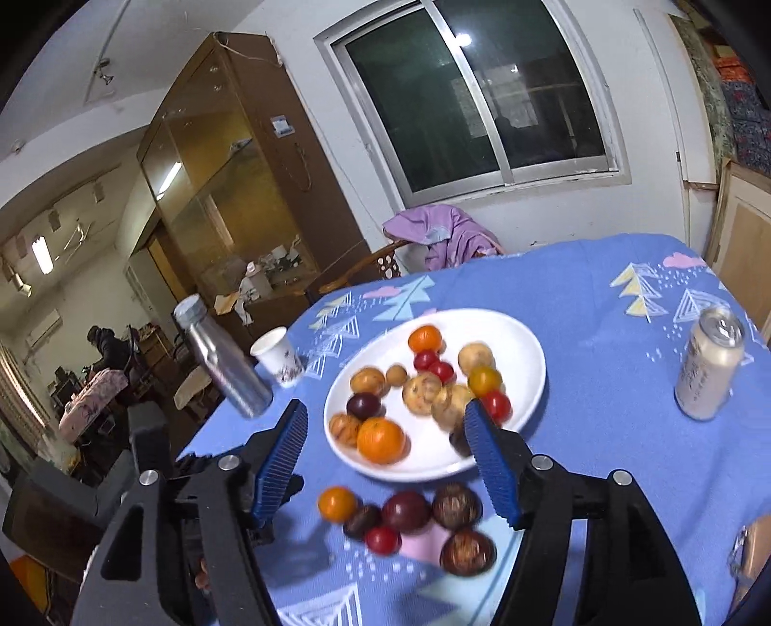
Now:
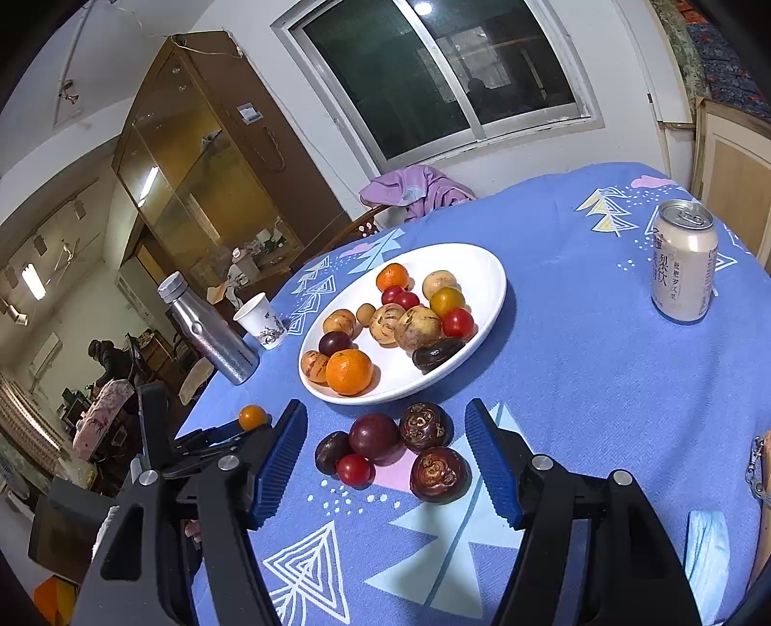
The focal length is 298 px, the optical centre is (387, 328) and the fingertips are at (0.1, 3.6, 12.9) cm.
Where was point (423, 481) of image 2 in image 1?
[455, 560]
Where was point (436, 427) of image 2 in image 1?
[469, 510]
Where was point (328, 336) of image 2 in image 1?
[358, 397]
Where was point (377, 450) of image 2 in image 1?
[408, 526]
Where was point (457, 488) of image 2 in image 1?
[485, 567]
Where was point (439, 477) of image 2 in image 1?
[470, 558]
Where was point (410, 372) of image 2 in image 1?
[445, 452]
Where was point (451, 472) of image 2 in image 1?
[482, 553]
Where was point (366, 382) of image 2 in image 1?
[398, 453]
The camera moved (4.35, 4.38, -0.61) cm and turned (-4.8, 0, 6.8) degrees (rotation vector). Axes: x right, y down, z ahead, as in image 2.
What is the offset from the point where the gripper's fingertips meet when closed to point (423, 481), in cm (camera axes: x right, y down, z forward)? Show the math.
Same point in image 1: (455, 560)
Lens distortion: too large to triangulate
Depth ≈ 18.2 cm
Right of the camera ≈ 2.5 cm
Down from the camera ≈ 10.4 cm
From the fingertips = (right, down, depth) − fingertips = (2.5, 10.4, 18.2) − (0.1, 3.6, 12.9) = (2.4, 6.8, 5.3) cm
Between the fingers? no
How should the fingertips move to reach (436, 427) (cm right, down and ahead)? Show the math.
Same point in image 1: (469, 510)
Lens distortion: too large to triangulate
Depth ≈ 21.1 cm
Right of the camera ≈ 3.6 cm
Down from the camera ≈ 7.4 cm
From the fingertips = (right, down, depth) − fingertips = (3.6, 7.4, 21.1) − (0.1, 3.6, 12.9) = (3.5, 3.8, 8.2) cm
Between the fingers? no
